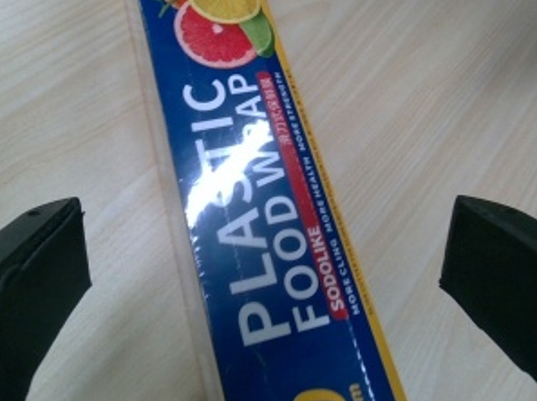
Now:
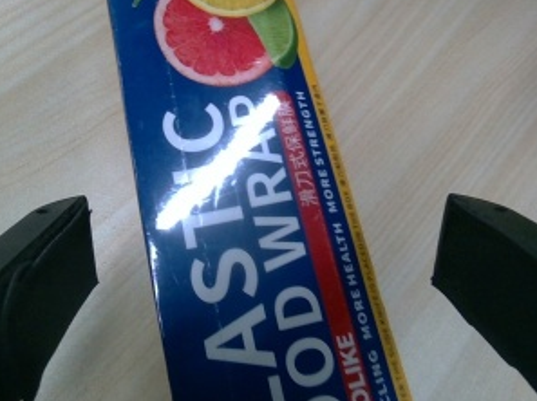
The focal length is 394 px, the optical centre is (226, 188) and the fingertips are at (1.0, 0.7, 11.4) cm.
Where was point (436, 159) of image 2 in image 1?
[388, 141]
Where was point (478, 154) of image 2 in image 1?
[421, 138]
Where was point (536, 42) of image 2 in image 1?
[464, 54]
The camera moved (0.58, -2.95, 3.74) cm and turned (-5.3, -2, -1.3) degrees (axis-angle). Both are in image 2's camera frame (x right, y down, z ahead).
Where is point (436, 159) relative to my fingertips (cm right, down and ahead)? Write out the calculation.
Match in image 1: (388, 141)
Lens distortion: small
Corrected for the turn = (388, 141) rotated by (5.3, 2, 1.3) degrees = (408, 106)
Parallax in y = 106 - 159 = -53 px
Pixels from centre = 106 - 188 = -82 px
Depth = (focal length · move down - pixels from centre · move ahead) / parallax = (394 · (-2.95) - (-82) · 3.74) / (-53) = (-1162.3 - (-306.68)) / (-53) = -855.62 / (-53) = 16.1 cm
Right of the camera = (x - centre x) · depth / focal length = (436 - 226) · 16.1 / 394 = 8.6 cm
Down from the camera = (y - centre y) · depth / focal length = (159 - 188) · 16.1 / 394 = -1.2 cm
Offset = (right, down, depth) - fingertips = (8.6, -1.2, 16.1) - (1.0, 0.7, 11.4) = (7.6, -1.9, 4.7) cm
If I closed now, would that point be between the fingertips? no
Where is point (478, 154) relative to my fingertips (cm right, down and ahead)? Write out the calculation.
Match in image 1: (421, 138)
Lens distortion: small
Corrected for the turn = (421, 138) rotated by (5.3, 2, 1.3) degrees = (443, 104)
Parallax in y = 104 - 154 = -50 px
Pixels from centre = 104 - 188 = -84 px
Depth = (focal length · move down - pixels from centre · move ahead) / parallax = (394 · (-2.95) - (-84) · 3.74) / (-50) = (-1162.3 - (-314.16)) / (-50) = -848.14 / (-50) = 17.0 cm
Right of the camera = (x - centre x) · depth / focal length = (478 - 226) · 17.0 / 394 = 10.9 cm
Down from the camera = (y - centre y) · depth / focal length = (154 - 188) · 17.0 / 394 = -1.5 cm
Offset = (right, down, depth) - fingertips = (10.9, -1.5, 17.0) - (1.0, 0.7, 11.4) = (9.9, -2.2, 5.6) cm
If I closed now, would that point be between the fingertips? no
